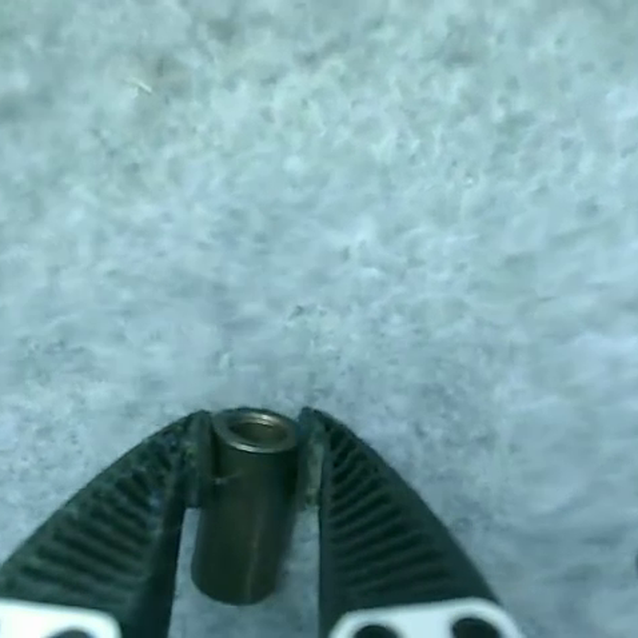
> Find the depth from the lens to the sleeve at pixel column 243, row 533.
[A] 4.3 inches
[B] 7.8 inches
A
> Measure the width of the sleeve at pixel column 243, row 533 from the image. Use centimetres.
1.9 centimetres
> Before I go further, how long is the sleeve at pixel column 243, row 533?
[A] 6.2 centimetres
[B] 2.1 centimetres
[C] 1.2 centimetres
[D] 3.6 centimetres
D
